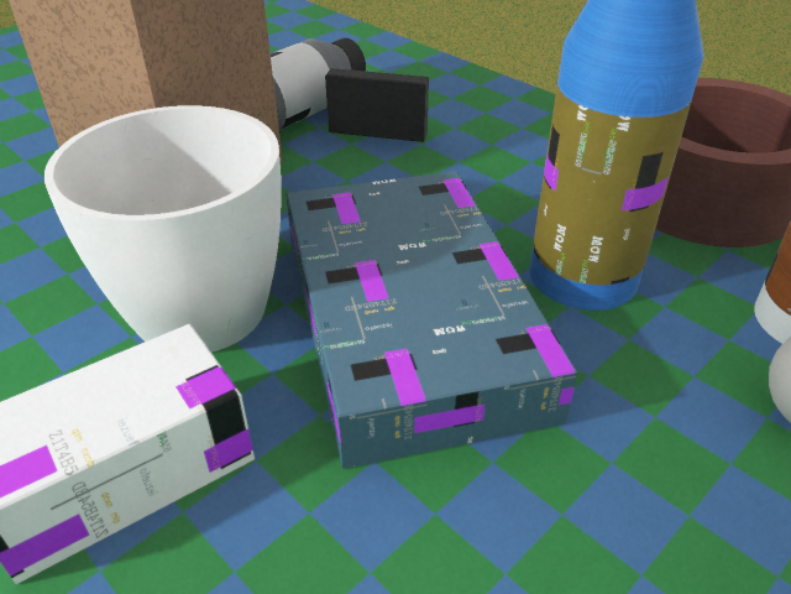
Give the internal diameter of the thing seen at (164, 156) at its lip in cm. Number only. 8.2
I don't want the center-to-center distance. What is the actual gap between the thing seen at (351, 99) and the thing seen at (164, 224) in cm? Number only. 13.7
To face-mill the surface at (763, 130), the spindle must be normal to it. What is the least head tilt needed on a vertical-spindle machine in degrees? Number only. 90
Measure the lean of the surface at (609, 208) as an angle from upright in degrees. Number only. 0
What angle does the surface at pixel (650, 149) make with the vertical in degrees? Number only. 0
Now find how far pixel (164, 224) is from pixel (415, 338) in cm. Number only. 9.9
